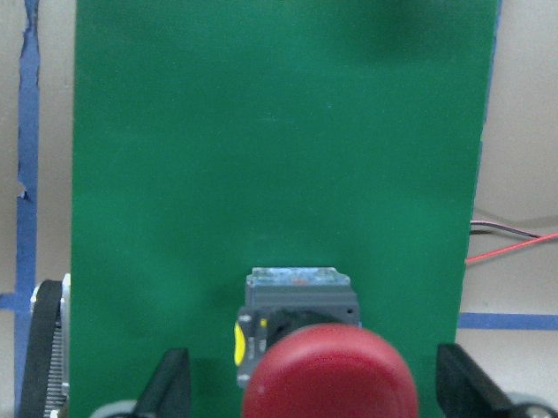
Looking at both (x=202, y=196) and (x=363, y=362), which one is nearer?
(x=363, y=362)

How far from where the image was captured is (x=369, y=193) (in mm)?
156

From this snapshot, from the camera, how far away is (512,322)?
250 millimetres

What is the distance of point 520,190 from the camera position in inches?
9.43

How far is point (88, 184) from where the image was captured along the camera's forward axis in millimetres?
146

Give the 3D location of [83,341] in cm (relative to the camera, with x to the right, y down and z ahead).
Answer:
(-7.3, 5.0, 15.3)

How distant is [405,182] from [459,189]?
2.2 centimetres

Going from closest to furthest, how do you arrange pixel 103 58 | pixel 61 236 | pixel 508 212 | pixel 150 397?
pixel 150 397 < pixel 103 58 < pixel 61 236 < pixel 508 212

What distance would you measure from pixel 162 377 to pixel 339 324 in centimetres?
5.9

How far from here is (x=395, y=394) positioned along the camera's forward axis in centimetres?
12.3

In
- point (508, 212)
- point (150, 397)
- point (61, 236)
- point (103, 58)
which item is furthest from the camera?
point (508, 212)

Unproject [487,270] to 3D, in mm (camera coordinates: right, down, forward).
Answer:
(124, 37, 244)

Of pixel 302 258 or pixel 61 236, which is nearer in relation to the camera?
pixel 302 258

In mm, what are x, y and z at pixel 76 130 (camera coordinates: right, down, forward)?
(-71, -28, 144)

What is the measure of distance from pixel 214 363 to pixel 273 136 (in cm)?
9.0

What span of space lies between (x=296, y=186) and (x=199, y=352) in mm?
74

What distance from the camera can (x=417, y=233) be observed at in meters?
0.159

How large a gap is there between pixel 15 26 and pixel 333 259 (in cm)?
19.4

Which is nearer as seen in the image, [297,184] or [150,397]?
[150,397]

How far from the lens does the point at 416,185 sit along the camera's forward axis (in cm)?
15.7

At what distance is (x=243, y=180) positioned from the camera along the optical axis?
15.2cm

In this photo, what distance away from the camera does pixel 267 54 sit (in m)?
0.147
